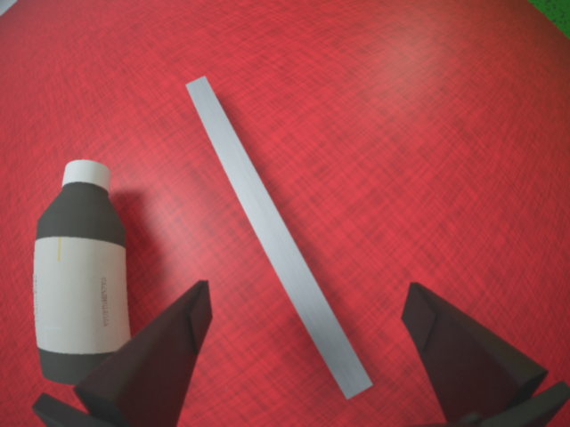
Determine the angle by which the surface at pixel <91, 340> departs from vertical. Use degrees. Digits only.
39
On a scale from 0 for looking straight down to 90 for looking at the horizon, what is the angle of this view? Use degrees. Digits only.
16
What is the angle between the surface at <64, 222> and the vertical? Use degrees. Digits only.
66
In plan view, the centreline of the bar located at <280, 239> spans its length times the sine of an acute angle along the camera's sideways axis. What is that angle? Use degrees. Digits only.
26
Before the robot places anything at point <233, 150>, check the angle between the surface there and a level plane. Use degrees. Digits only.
0
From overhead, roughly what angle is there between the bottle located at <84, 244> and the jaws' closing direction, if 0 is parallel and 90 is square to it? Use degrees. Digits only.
82
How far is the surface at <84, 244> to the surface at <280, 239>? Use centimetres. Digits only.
9.3
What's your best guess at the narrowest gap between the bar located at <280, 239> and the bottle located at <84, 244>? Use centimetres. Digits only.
6.2
